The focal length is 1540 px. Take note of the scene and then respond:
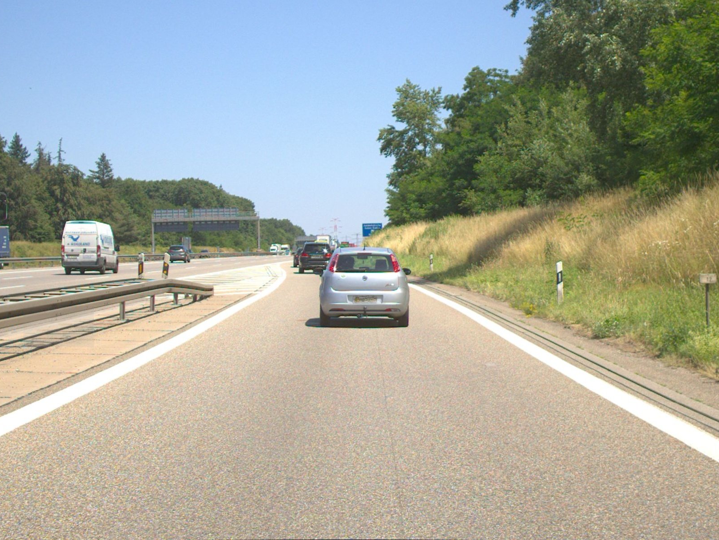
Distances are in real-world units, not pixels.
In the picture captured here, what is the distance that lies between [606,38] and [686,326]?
121 ft

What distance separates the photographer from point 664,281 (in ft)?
96.7

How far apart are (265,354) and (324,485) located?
10966 millimetres

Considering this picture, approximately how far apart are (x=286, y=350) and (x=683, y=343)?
17.9ft

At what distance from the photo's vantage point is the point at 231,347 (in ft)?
73.7

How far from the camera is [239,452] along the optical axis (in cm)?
1106

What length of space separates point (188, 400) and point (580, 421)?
389 cm

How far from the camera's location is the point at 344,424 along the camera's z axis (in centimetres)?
1311

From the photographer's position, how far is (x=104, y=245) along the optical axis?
77.7 meters

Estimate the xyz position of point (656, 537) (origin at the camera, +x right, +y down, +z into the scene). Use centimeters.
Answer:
(154, 138, 804)

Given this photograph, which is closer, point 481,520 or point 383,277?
point 481,520

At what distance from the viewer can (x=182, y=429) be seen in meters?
12.5

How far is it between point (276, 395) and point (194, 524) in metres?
7.07

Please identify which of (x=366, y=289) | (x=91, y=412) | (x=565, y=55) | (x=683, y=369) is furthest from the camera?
(x=565, y=55)

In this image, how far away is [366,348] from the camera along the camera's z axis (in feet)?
73.2

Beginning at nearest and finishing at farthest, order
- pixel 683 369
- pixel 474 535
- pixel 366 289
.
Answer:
pixel 474 535, pixel 683 369, pixel 366 289

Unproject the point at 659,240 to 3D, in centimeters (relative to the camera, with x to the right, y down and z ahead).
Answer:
(613, -61, 3151)

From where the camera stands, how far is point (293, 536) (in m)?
7.98

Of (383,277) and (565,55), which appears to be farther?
(565,55)

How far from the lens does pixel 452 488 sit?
9512mm

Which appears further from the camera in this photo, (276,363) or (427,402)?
(276,363)

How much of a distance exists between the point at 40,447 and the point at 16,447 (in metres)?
0.19

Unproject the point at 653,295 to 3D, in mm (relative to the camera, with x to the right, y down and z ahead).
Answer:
(5371, 467, 28242)
